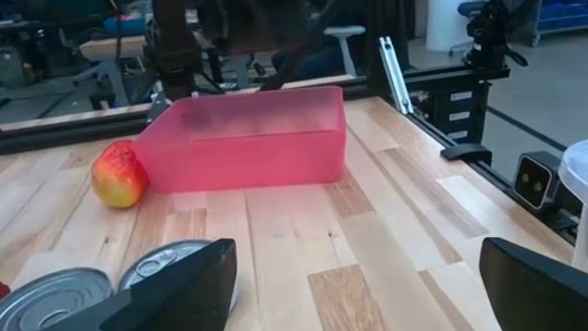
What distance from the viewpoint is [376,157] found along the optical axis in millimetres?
515

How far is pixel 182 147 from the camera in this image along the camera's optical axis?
453 mm

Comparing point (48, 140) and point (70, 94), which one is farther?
point (70, 94)

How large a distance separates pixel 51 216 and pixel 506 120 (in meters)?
2.829

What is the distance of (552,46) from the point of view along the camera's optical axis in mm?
4409

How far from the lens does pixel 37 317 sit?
0.285m

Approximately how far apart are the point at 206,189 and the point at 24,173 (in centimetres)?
31.3

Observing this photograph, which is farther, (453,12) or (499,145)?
(453,12)

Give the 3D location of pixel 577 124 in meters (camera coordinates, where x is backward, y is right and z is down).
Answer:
(-2.453, 1.907, -0.279)

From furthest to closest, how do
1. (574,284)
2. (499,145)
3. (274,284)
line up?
(499,145) > (274,284) > (574,284)

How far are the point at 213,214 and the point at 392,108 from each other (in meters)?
0.385

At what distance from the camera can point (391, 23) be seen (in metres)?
0.694

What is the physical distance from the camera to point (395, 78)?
0.675m

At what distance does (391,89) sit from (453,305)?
1.542ft

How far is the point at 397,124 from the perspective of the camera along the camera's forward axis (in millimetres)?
611

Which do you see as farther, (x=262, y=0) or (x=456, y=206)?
(x=456, y=206)

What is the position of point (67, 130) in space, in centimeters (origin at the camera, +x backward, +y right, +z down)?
(-71.8, -39.2, -6.0)

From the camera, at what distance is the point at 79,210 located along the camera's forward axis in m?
0.487

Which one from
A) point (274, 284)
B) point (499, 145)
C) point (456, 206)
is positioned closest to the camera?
point (274, 284)

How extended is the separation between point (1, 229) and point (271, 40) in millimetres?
402

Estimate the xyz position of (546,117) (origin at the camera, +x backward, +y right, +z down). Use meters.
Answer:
(-2.611, 1.788, -0.344)

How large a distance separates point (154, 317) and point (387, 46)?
0.698 metres

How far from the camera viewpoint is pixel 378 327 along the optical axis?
26.9cm
